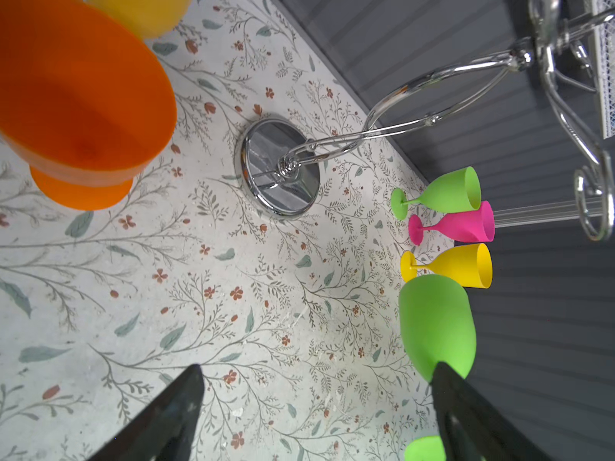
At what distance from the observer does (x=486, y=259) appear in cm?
52.6

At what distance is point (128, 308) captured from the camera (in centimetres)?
27.4

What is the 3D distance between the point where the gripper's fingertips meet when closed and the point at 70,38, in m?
0.209

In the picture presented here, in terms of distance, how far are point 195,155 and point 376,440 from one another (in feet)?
1.845

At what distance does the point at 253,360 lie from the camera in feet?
1.156

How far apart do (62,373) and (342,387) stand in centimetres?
37.7

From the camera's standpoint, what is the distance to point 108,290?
0.869 feet

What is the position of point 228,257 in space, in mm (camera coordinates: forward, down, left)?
(347, 34, 103)

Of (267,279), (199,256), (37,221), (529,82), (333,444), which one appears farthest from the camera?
(529,82)

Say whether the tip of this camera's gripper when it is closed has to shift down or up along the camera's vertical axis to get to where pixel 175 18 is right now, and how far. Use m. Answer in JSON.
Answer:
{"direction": "up", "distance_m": 0.210}

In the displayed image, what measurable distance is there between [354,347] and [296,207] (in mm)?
271

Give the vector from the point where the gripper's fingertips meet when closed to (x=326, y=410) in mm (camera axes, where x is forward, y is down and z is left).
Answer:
(327, 224, -28)

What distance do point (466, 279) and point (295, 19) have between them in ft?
1.891

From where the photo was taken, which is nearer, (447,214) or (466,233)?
(466,233)

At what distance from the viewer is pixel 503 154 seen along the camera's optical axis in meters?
0.619

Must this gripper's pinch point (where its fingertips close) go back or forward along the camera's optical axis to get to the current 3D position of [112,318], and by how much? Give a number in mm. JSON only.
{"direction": "forward", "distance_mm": 171}

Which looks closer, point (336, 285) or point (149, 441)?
point (149, 441)

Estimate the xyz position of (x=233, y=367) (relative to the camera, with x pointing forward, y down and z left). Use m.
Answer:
(0.334, 0.164, 0.094)

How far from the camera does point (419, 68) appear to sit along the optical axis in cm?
50.6

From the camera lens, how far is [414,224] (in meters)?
0.663

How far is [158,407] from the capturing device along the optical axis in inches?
2.89

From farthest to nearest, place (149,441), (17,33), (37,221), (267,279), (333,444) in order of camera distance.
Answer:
1. (333,444)
2. (267,279)
3. (37,221)
4. (17,33)
5. (149,441)

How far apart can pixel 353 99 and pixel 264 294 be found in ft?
1.399

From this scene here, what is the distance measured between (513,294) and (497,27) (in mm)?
634

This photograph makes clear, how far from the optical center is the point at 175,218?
0.311 m

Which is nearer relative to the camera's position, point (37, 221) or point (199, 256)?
point (37, 221)

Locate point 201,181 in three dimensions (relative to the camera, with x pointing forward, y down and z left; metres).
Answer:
(0.334, -0.058, 0.134)
